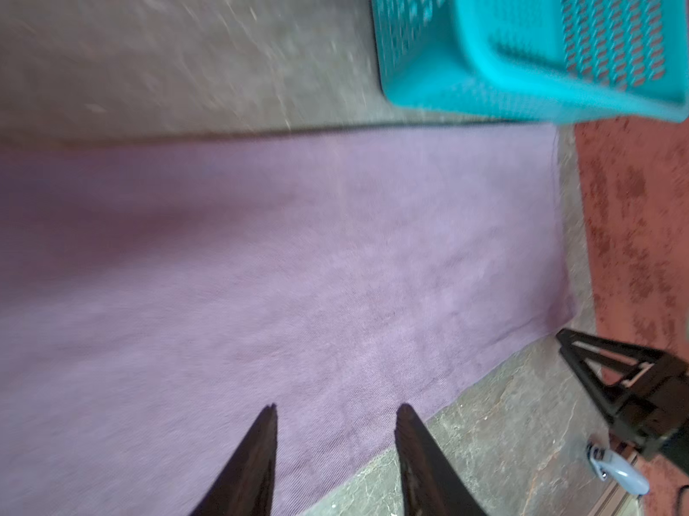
How far would I have to move to get from the spot at pixel (587, 28) to the spot at pixel (610, 309) in a straight line in cm? No need to be exact. Reply in plain English.

The segment joining the spot at pixel (587, 28) and the spot at pixel (610, 309) has a length of 38 cm.

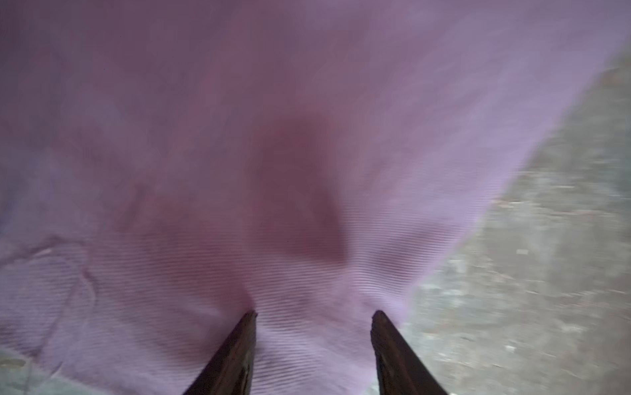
How far would I have to move to get from the spot at pixel (453, 90) to the spot at pixel (157, 82) in a straight line in cm? No need to be exact. Reply in plain English.

The segment joining the spot at pixel (453, 90) and the spot at pixel (157, 82) has a length of 14 cm.

